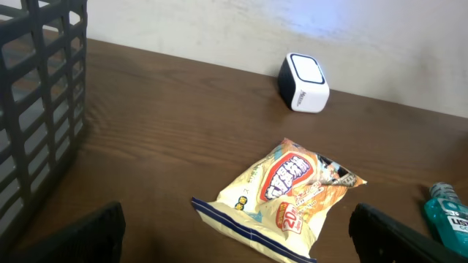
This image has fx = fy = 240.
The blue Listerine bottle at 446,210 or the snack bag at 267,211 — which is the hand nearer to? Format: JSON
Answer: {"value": "snack bag"}
